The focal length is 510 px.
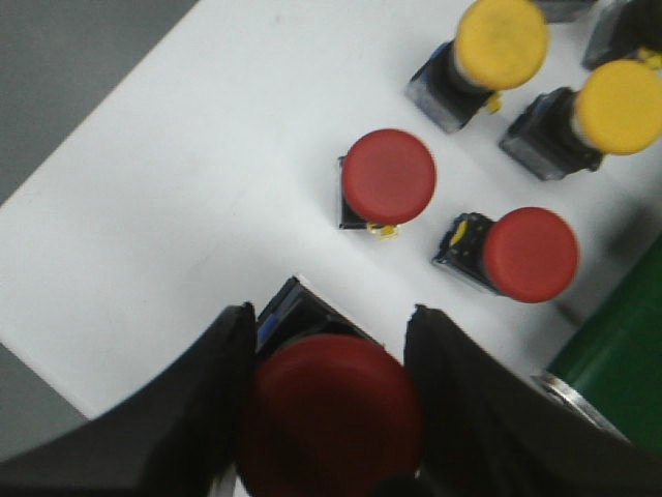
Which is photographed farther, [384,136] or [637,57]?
[637,57]

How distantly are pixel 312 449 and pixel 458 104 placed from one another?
18.8 centimetres

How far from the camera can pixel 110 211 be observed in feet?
0.856

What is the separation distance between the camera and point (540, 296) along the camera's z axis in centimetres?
20.2

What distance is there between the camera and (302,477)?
102mm

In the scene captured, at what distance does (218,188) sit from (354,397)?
18.3 cm

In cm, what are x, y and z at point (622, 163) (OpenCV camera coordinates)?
(16.2, -3.5, 28.6)

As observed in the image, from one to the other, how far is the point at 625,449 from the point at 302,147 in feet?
0.734

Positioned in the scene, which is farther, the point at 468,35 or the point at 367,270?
the point at 367,270

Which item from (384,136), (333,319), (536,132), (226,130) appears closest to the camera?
(333,319)

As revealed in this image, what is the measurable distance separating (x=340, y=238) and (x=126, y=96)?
13.3cm

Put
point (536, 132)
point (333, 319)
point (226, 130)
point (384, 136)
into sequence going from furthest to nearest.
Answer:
1. point (226, 130)
2. point (536, 132)
3. point (384, 136)
4. point (333, 319)

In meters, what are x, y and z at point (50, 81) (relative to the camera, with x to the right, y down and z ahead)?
(-0.541, -0.277, 0.983)

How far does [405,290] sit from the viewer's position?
0.273 metres

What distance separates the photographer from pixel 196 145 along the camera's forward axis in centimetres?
26.7

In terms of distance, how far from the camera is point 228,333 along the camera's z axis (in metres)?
0.106

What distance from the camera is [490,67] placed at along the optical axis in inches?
8.03

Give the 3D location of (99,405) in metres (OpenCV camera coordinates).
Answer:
(-0.116, 0.090, 0.256)

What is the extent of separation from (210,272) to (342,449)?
17.5cm

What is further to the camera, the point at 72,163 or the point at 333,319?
the point at 72,163

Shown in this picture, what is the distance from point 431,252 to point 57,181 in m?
0.197

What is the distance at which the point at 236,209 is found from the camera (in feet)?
0.875

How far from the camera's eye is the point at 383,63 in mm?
277
